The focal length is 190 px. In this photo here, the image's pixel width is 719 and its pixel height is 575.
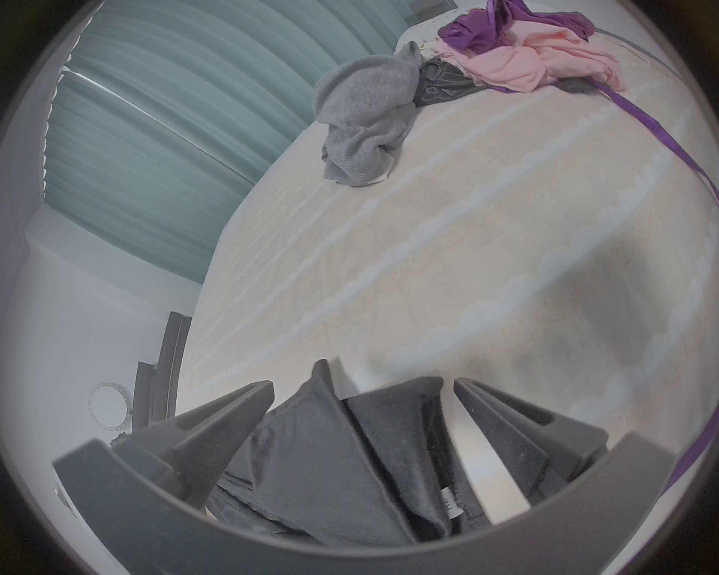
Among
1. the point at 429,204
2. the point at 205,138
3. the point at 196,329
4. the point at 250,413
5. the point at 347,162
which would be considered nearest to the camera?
the point at 250,413

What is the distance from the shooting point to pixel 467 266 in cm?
11.6

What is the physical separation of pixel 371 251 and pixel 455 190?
0.090m

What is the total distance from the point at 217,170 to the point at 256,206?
1022 millimetres

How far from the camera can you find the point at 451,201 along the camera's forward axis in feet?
0.458

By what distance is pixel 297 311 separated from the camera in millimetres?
213

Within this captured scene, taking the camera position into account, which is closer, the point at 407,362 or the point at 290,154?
the point at 407,362

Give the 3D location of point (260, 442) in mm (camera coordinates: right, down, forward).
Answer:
(-109, 173, 167)

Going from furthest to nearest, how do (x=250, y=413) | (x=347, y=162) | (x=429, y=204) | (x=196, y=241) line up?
(x=196, y=241)
(x=347, y=162)
(x=429, y=204)
(x=250, y=413)

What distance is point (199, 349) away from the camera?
1.676 ft

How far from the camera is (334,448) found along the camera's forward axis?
0.119 meters

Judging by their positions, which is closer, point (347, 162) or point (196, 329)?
point (347, 162)

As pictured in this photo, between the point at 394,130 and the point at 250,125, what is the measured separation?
4.522ft

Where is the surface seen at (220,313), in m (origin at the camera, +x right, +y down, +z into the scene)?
(-0.371, 0.070, 0.450)

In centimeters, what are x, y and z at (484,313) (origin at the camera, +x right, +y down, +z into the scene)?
(7.3, 1.5, 10.0)

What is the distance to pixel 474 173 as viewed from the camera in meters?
0.134

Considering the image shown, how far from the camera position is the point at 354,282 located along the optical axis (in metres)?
0.173

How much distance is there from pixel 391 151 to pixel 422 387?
0.262 m

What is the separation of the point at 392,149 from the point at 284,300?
240 mm

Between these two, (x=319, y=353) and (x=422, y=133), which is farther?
(x=422, y=133)

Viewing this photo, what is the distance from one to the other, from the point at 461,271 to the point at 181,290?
2.910 meters

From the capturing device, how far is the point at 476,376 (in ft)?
0.296

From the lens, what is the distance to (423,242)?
144 millimetres
